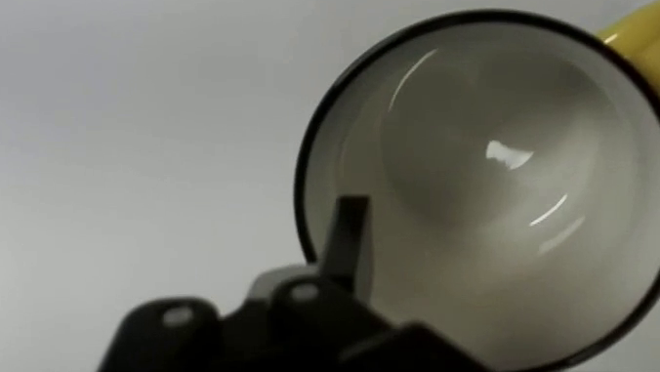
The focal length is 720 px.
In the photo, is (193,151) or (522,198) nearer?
(522,198)

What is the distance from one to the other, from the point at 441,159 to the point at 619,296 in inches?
3.53

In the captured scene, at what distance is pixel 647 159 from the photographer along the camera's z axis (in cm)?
18.6

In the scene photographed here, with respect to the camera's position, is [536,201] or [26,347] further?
[26,347]

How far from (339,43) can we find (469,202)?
0.251 feet

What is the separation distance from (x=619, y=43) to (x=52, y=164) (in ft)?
0.733

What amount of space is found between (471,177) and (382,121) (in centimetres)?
3.9

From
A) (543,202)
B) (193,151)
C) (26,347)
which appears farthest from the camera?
(26,347)

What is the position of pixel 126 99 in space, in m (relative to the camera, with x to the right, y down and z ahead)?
(-0.077, -0.034, 0.290)

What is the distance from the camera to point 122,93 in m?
0.290

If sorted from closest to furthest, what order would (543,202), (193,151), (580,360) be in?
(580,360) → (543,202) → (193,151)

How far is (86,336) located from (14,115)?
9.7cm

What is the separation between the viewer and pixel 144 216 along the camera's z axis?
0.997 feet

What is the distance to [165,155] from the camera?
294mm

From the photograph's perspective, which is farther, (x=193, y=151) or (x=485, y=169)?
(x=193, y=151)

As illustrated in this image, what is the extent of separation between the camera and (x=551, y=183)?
24.7 centimetres

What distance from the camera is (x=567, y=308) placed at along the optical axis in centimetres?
20.4

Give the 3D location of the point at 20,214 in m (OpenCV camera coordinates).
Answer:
(-0.124, 0.011, 0.314)

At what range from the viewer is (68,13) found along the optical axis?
0.932ft

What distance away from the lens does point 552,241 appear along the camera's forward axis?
0.237 meters

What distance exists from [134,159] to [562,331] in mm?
181

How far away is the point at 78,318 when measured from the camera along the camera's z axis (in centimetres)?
32.4

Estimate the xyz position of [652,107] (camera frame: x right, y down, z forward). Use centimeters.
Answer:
(7.6, -1.8, 16.0)
